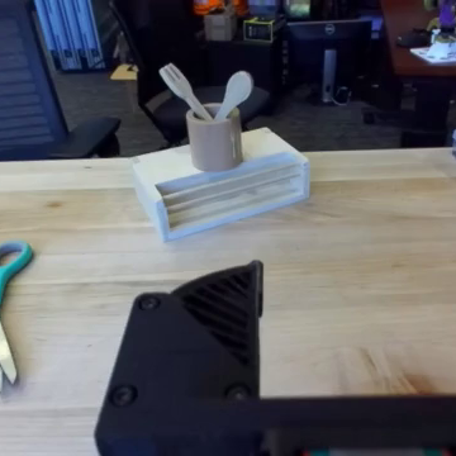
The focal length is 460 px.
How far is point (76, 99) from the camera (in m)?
3.304
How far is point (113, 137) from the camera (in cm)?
119.5
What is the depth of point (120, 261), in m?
0.439
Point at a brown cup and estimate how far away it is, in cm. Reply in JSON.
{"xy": [214, 137], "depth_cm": 48.3}
